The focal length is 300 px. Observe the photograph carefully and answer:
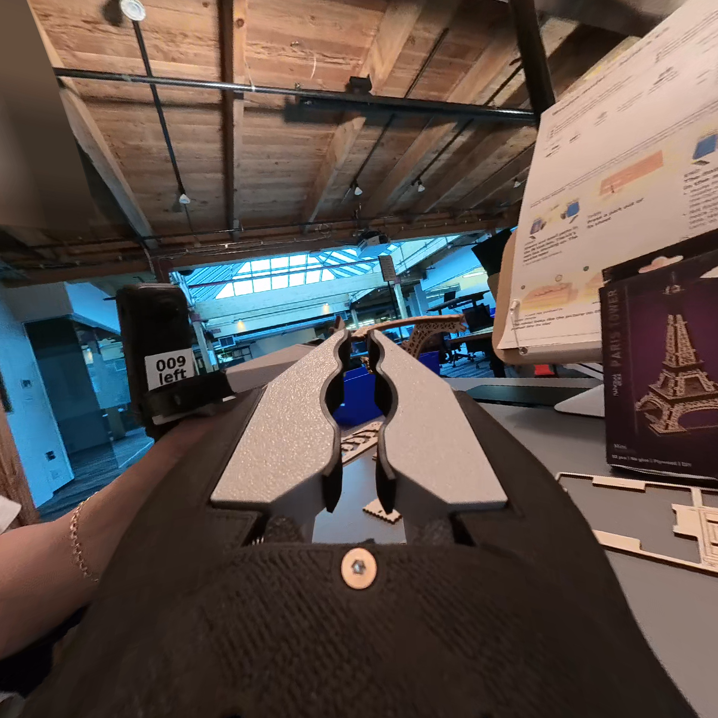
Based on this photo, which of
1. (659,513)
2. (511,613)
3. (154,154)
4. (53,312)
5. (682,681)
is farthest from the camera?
(53,312)

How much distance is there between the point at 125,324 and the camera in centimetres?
21.5

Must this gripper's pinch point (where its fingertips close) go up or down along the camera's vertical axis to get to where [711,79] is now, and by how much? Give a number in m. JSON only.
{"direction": "up", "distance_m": 0.270}

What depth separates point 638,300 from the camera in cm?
28.5

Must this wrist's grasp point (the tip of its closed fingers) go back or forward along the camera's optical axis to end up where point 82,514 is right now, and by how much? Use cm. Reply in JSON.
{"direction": "forward", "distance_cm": 8.5}

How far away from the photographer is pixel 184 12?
2098 mm

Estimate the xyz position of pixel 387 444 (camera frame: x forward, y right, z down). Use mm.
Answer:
(76, 7, 22)

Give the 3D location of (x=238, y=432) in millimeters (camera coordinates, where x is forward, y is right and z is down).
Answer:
(79, -32, 19)

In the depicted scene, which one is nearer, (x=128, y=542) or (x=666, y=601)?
(x=128, y=542)

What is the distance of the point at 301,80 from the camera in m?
2.835

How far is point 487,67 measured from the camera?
121.61 inches

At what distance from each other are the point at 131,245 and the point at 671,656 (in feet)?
19.724

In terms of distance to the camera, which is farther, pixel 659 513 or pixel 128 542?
pixel 659 513

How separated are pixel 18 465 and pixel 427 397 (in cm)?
101.8

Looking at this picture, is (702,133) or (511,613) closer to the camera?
(511,613)

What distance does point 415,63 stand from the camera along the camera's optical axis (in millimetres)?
2988

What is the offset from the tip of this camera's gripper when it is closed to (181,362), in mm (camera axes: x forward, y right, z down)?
(94, -145, 17)

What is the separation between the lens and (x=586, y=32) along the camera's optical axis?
3.110m

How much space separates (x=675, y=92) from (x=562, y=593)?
0.543 meters

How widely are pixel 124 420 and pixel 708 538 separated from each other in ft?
20.683

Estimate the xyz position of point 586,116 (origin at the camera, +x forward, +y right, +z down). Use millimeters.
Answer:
(439, 331, -353)

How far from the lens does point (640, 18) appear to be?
2.367 metres

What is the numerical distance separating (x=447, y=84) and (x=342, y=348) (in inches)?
180.32

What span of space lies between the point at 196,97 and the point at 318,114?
1.219 metres

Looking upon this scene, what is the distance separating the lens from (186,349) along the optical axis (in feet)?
0.816

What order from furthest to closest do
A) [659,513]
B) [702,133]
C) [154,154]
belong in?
[154,154] → [702,133] → [659,513]

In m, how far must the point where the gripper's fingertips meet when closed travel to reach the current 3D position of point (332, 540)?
0.223
